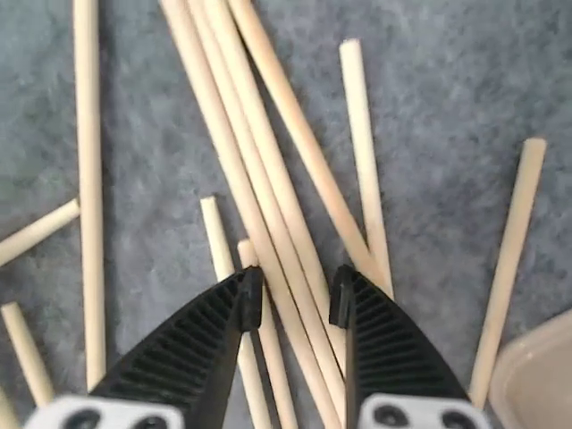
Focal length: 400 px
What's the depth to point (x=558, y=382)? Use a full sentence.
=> The photo places point (x=558, y=382) at a depth of 5.4 in.
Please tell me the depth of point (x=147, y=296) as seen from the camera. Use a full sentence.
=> Relative to the camera, point (x=147, y=296) sits at a depth of 5.8 in.
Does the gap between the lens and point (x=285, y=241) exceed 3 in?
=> Yes.
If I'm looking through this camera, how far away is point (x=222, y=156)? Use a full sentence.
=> The distance from the camera to point (x=222, y=156) is 5.1 in.
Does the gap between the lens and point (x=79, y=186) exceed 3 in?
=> Yes.
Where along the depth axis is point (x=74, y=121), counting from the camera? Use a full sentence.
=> From where the picture was taken, point (x=74, y=121) is about 5.2 in away.
